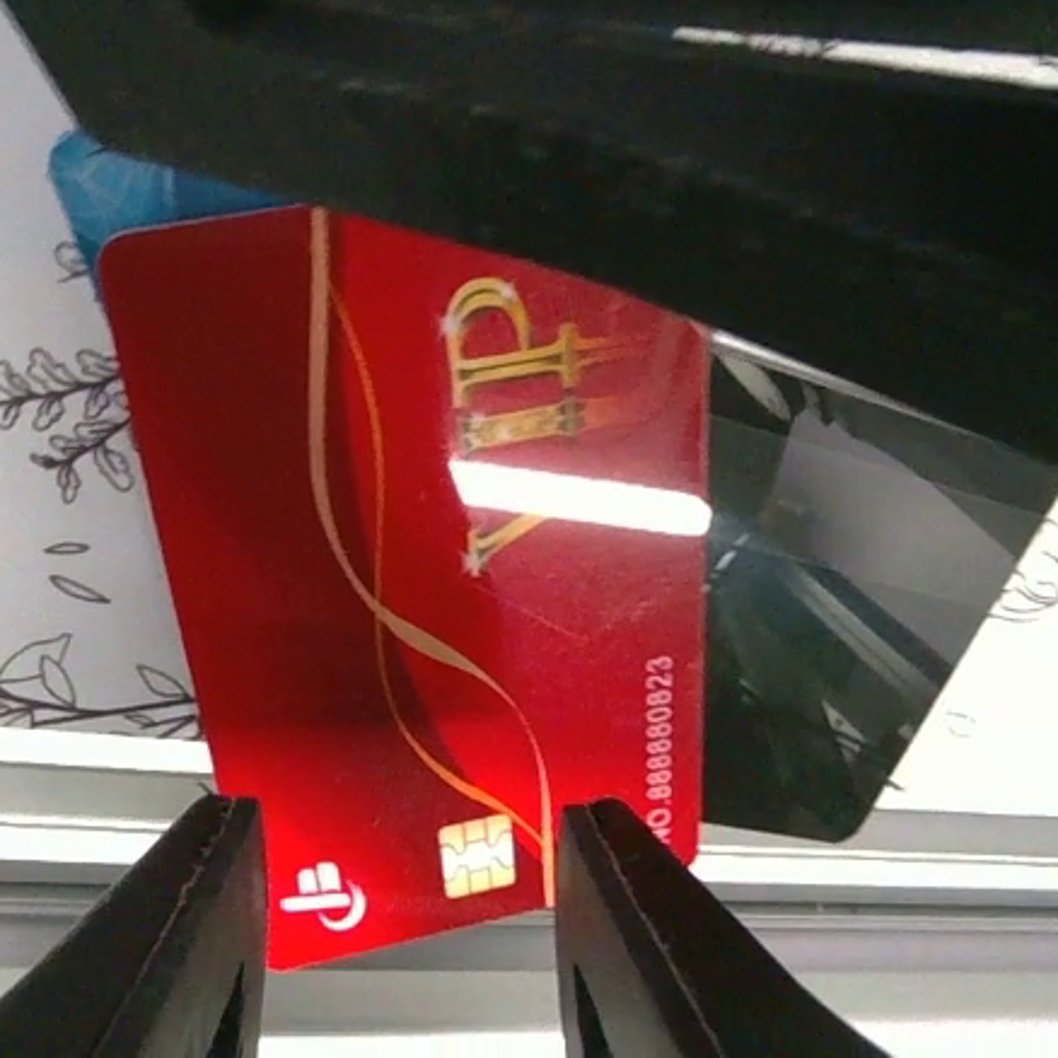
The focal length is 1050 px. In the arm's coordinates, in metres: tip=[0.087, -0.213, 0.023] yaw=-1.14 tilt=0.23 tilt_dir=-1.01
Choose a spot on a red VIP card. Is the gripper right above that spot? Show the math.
Red VIP card: at (416, 407)
Going straight down, the gripper lands at: (380, 742)
Offset right in the picture ~ 0.004 m
Offset up in the picture ~ 0.038 m
Picture right, in the arm's axes = (cos(yaw), sin(yaw)) = (cos(-1.14), sin(-1.14)) = (0.418, -0.909)
Picture up, in the arm's axes = (-sin(yaw), cos(yaw)) = (0.909, 0.418)
Move = offset right * picture right + offset up * picture up = 0.004 * (0.418, -0.909) + 0.038 * (0.909, 0.418) = (0.036, 0.012) m
Goal = tip + move = (0.087, -0.213) + (0.036, 0.012) = (0.123, -0.201) m
Distance to move = sqrt(0.036**2 + 0.012**2) = 0.038 m
Lined up (within 0.02 m)? 0.038 >= 0.02, so no
